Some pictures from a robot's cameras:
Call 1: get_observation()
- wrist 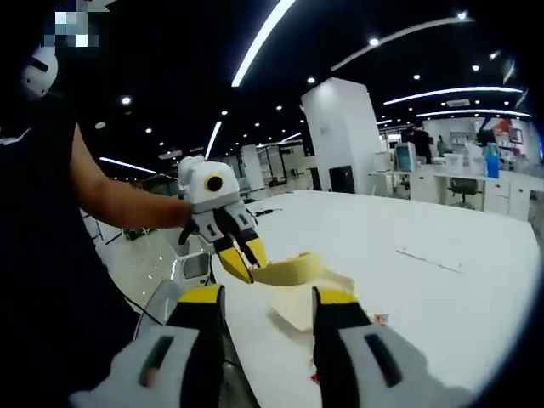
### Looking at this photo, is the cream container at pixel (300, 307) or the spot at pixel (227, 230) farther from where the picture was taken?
The farther one is the cream container at pixel (300, 307).

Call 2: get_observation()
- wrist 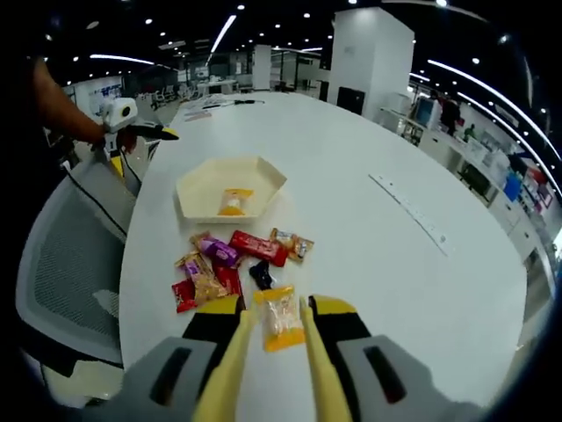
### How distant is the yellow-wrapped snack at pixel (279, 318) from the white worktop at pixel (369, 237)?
Roughly 0.20 meters.

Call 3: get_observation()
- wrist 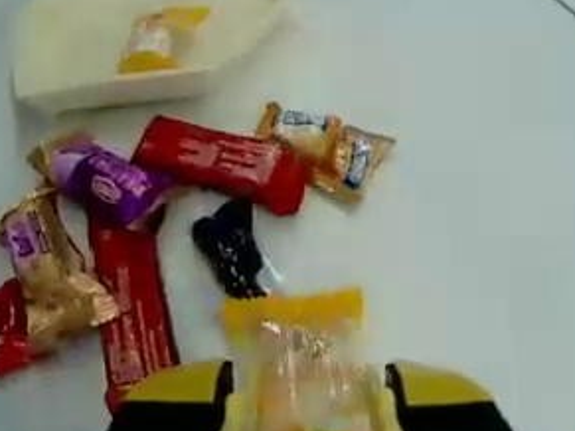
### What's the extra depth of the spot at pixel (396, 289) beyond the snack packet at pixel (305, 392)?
Close to 0.03 meters.

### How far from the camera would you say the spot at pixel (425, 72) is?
The camera is 0.23 meters from the spot at pixel (425, 72).

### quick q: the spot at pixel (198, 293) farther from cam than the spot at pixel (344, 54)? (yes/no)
No.

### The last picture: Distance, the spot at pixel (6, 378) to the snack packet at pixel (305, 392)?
I'd say 0.13 meters.

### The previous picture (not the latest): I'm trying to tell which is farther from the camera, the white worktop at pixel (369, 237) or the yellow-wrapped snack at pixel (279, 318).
The white worktop lies farther out.

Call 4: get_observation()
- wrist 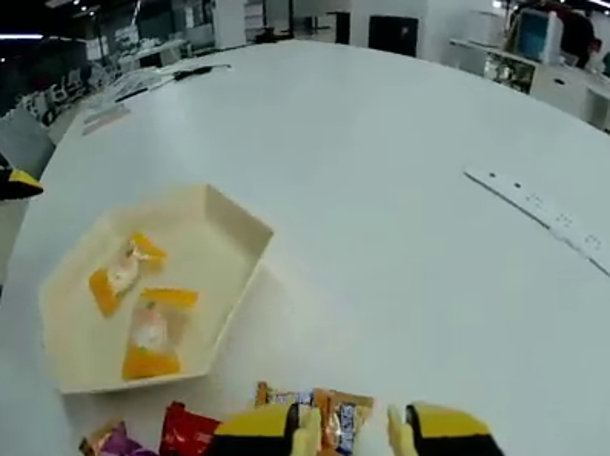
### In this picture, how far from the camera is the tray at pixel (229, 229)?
It's 0.28 meters away.

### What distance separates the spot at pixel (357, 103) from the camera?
That's 0.57 meters.

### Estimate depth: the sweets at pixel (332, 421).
0.15 meters, roughly.

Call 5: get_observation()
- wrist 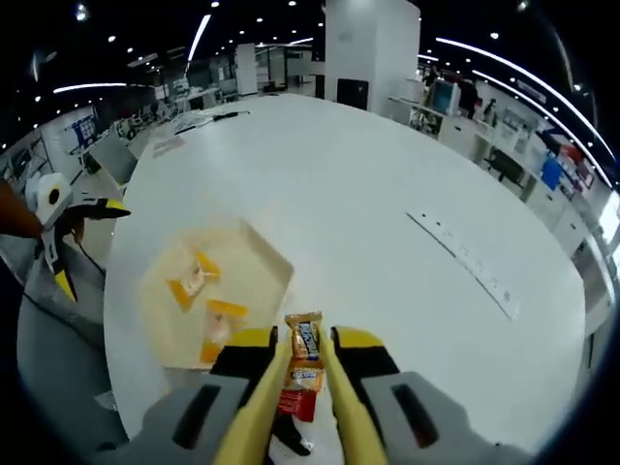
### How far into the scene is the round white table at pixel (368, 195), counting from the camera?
Roughly 0.39 meters.

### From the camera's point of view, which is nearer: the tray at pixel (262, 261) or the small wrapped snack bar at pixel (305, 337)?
the small wrapped snack bar

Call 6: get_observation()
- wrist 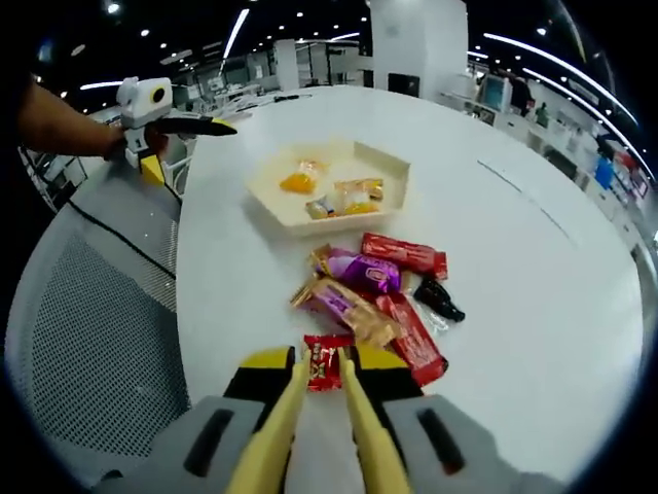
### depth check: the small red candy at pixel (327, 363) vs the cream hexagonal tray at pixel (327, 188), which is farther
The cream hexagonal tray is deeper.

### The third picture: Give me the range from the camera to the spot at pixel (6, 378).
0.14 meters or so.

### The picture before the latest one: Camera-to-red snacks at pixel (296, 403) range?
About 0.15 meters from the camera.

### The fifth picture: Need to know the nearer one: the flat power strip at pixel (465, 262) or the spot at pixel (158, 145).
Closer: the flat power strip at pixel (465, 262)

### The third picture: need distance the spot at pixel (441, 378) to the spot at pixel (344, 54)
Somewhere around 0.20 meters.

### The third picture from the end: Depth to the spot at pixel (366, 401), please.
Close to 0.16 meters.

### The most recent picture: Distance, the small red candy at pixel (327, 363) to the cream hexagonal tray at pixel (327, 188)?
I'd say 0.22 meters.

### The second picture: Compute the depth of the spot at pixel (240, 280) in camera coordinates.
It's roughly 0.23 meters from the lens.

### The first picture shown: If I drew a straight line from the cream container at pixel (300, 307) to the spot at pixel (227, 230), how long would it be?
Estimated: 0.28 meters.

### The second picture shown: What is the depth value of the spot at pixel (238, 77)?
Approximately 4.74 meters.

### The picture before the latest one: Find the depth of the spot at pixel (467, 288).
I'd say 0.24 meters.

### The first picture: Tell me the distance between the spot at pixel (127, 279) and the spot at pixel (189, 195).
~3.29 meters

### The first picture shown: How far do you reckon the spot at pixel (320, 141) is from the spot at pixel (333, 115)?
Close to 0.66 meters.

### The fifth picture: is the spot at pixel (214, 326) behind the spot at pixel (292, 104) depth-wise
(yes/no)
No.

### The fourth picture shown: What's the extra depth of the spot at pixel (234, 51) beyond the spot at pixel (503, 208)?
About 1.17 meters further away.

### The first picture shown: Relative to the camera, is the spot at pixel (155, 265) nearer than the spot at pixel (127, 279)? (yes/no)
No.

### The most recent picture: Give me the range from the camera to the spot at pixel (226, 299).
That's 0.18 meters.

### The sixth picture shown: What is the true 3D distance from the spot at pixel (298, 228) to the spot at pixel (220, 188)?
Roughly 0.22 meters.

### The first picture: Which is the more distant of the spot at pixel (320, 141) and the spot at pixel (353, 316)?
The farther one is the spot at pixel (320, 141).

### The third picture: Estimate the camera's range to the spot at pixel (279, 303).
It's 0.15 meters away.

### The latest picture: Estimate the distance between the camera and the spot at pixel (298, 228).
About 0.20 meters from the camera.

